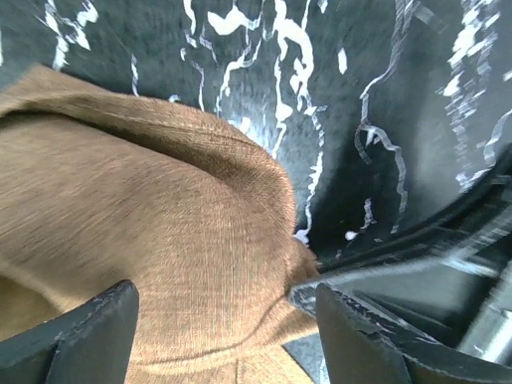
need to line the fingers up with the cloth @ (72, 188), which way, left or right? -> left
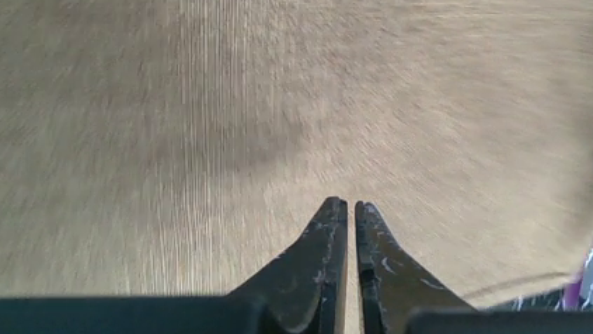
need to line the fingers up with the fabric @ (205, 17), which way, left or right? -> left
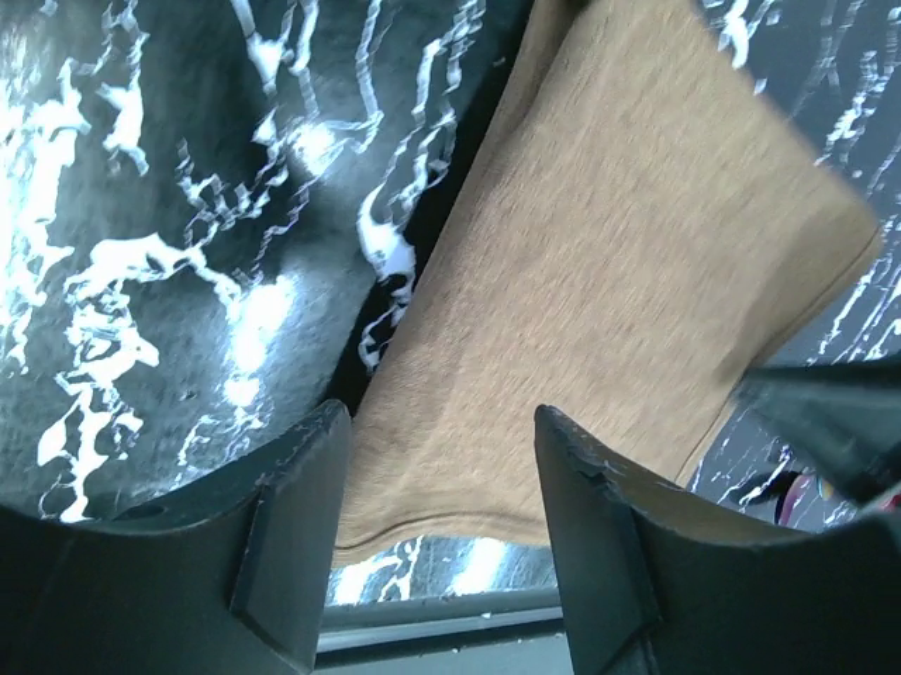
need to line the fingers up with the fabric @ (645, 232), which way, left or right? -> right
